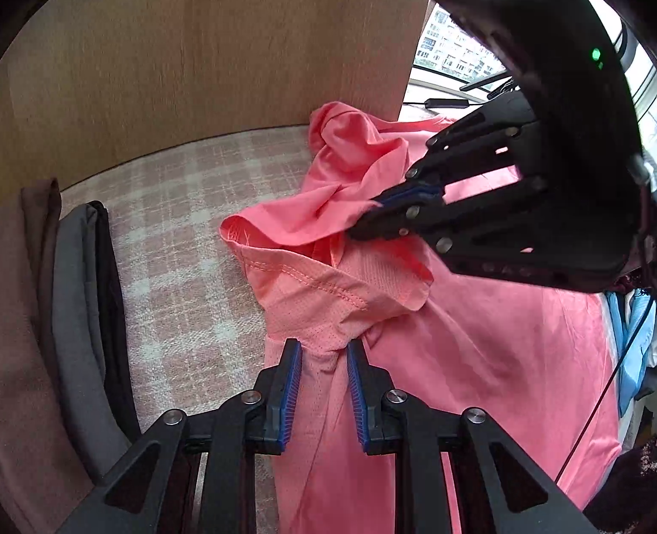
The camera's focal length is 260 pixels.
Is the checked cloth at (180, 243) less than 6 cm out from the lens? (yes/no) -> no
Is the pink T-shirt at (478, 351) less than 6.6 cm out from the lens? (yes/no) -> no
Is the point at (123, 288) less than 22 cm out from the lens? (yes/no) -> yes
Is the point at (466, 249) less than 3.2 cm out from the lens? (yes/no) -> no
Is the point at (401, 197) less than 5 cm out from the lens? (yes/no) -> no
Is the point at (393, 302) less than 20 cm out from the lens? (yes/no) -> yes
